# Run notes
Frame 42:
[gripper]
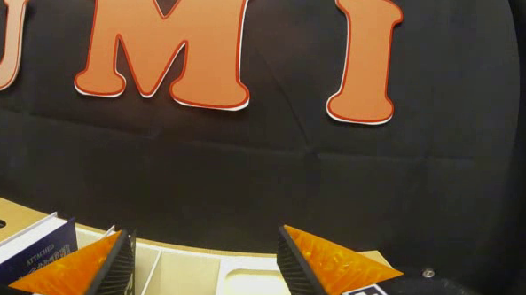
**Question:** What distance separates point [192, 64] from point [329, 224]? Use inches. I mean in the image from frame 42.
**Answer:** 19.6 in

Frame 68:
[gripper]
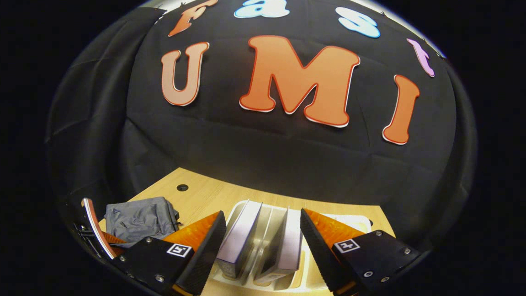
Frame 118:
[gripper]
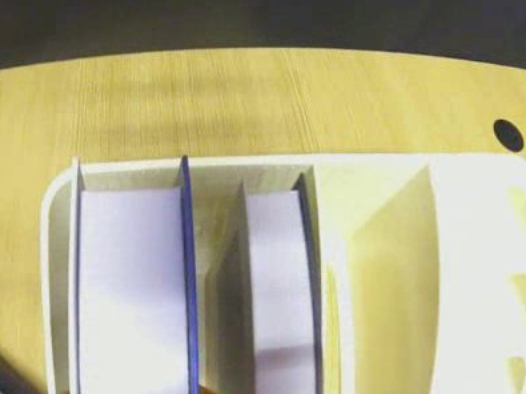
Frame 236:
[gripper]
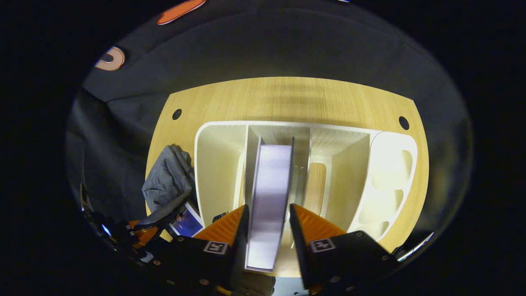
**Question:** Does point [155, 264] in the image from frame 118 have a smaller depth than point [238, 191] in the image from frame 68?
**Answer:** Yes

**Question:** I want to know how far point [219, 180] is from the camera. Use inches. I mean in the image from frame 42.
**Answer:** 22.9 in

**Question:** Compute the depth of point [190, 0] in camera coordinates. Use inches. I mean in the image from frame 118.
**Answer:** 17.7 in

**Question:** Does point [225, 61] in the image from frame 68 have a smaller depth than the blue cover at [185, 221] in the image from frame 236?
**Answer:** No

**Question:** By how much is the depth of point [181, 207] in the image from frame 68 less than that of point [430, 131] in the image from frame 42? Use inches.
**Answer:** 5.1 in

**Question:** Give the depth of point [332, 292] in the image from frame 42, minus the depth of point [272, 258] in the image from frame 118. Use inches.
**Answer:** -3.8 in

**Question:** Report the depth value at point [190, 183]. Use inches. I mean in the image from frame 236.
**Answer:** 14.1 in

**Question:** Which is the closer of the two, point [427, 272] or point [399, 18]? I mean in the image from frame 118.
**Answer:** Point [427, 272]

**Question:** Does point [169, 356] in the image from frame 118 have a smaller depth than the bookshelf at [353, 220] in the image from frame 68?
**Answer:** Yes

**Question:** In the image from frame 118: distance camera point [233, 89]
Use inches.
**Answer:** 20.7 in

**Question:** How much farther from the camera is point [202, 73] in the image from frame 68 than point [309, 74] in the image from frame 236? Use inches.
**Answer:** 4.1 in

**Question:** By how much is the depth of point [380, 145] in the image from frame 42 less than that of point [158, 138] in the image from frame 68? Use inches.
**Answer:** 4.5 in

